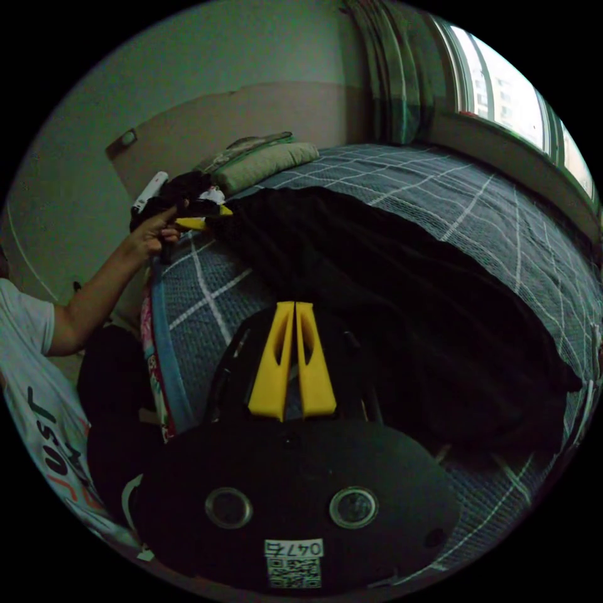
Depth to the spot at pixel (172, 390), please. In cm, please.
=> 23.6 centimeters.
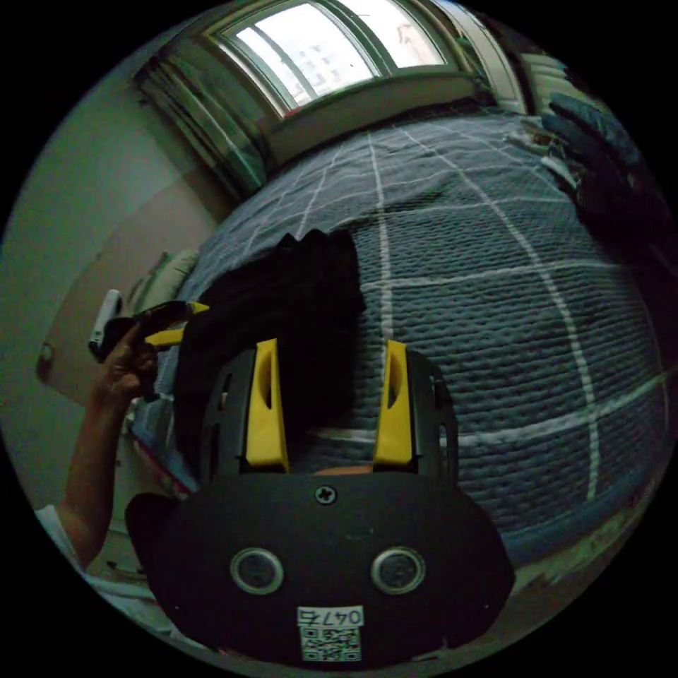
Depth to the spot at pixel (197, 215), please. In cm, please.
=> 136.6 centimeters.
